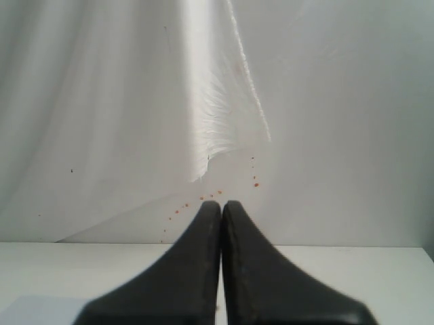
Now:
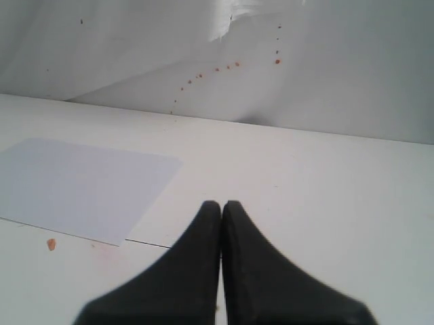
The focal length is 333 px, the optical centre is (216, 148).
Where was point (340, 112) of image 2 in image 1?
[323, 225]
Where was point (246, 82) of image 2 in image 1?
hidden
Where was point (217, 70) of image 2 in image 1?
[201, 198]
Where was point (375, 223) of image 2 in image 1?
out of view
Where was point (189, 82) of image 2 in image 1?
[176, 212]
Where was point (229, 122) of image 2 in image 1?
hidden
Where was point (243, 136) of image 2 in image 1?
hidden
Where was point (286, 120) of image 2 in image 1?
[274, 237]
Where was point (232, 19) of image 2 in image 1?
[209, 158]
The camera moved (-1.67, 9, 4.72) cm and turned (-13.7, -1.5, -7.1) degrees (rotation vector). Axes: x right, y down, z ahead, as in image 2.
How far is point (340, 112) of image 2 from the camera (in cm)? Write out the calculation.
In image 1: (323, 225)
Lens distortion: small
Without the rotation = (323, 225) rotated by (13.7, 1.5, 7.1) degrees = (324, 157)
Parallax in y = 157 − 112 = 45 px
Pixels from centre = 157 − 148 = 9 px
Depth = (focal length × move down − pixels from centre × move ahead) ÷ parallax = (333 × 9 − 9 × 4.72) ÷ 45 = (2997 − 42.48) ÷ 45 = 2954.52 ÷ 45 = 65.7 cm
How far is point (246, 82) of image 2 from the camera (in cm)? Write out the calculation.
In image 1: hidden, so can't triangulate
Depth by eye ≈ 67.4 cm
